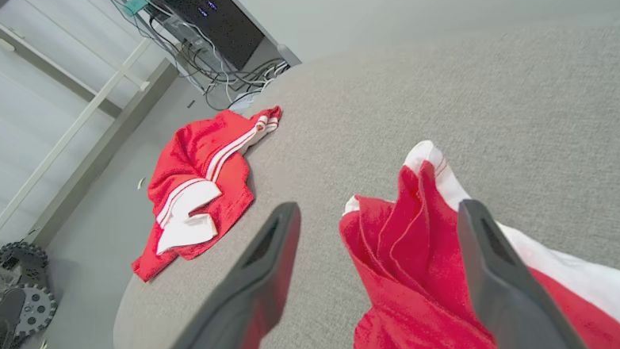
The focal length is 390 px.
How far are pixel (341, 276) and the floor near (84, 311) from each other?
158.3 centimetres

The floor near (84, 311) is how far from the camera?
158.3 centimetres

closer one? pixel (604, 70) / pixel (288, 182)
Pixel (604, 70)

the depth at pixel (314, 284)?
31.8 centimetres

Estimate the true distance between pixel (81, 314) and pixel (111, 220).
42.9 centimetres

how far away is pixel (87, 198) from pixel (288, 182)
213.9 centimetres

what is distance of pixel (341, 276) to the camera
30.3 centimetres

what is the distance from camera to pixel (87, 198) minus the distance to pixel (81, 314)
65.4 centimetres

